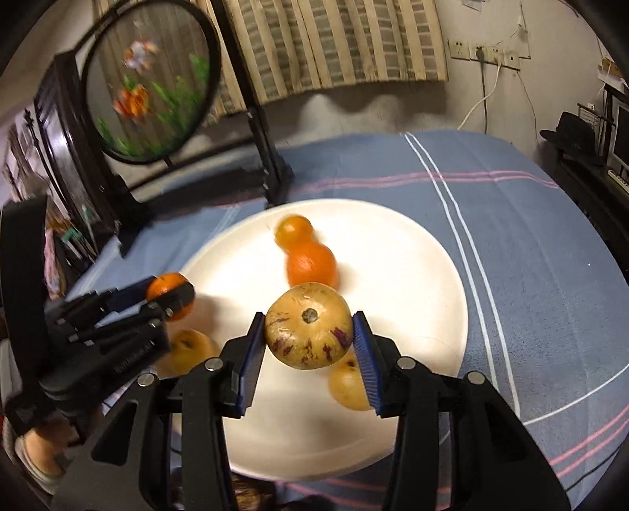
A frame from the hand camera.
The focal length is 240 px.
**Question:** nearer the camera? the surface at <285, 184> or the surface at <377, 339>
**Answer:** the surface at <377, 339>

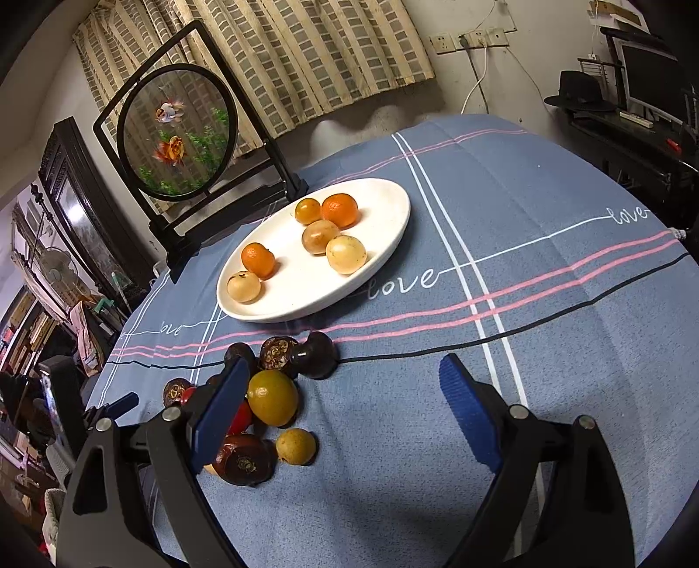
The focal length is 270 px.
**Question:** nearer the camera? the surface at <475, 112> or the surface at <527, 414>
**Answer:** the surface at <527, 414>

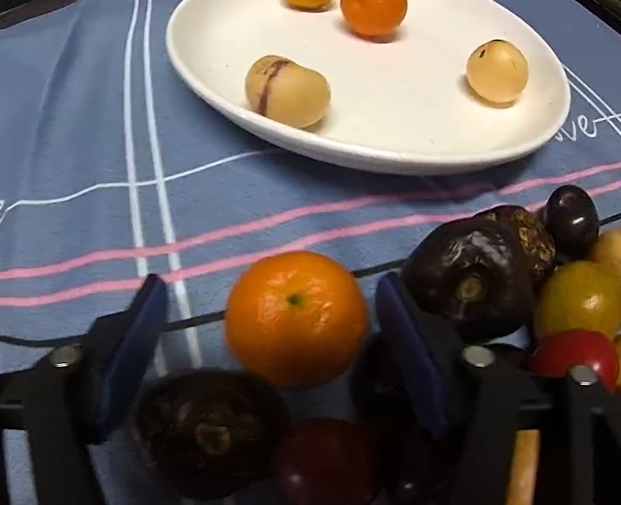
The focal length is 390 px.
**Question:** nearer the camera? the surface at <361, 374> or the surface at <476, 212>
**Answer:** the surface at <361, 374>

